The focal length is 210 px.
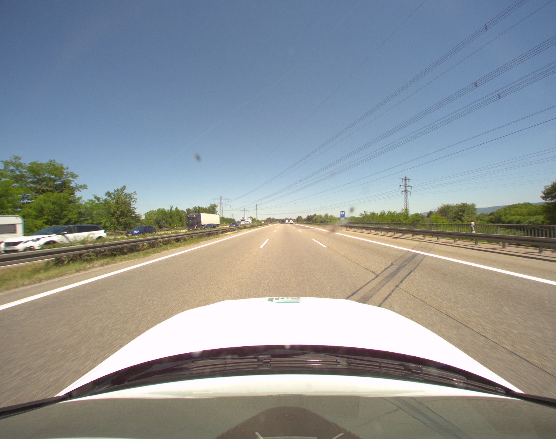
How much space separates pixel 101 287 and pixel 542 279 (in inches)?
426

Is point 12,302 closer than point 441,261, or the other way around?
point 12,302

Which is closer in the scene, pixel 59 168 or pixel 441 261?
pixel 441 261

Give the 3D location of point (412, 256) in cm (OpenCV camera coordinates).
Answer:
(513, 150, 819)

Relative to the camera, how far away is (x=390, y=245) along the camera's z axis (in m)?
11.7

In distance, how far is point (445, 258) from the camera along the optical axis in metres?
7.71

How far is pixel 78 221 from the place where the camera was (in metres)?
30.5

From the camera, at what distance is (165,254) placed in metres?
9.92

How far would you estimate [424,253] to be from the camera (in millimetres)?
8988

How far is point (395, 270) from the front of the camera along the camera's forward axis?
6124 millimetres

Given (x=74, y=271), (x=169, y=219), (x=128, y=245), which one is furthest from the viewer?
(x=169, y=219)

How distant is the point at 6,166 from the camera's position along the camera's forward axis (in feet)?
90.3

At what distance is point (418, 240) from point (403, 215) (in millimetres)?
12077

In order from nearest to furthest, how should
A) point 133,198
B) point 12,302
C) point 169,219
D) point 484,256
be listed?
point 12,302 < point 484,256 < point 133,198 < point 169,219

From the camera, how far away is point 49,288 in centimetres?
487

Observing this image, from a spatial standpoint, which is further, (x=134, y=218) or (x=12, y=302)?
(x=134, y=218)

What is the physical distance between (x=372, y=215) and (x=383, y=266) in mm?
28428

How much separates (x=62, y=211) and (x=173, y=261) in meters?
35.4

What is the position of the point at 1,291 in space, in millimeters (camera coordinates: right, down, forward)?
(-6561, 1702, 4871)

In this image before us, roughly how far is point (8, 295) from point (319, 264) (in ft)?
25.1

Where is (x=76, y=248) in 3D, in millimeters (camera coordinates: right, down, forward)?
(-7339, 1077, 7429)

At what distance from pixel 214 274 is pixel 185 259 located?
3.18 m

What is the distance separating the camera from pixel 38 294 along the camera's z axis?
4491 mm
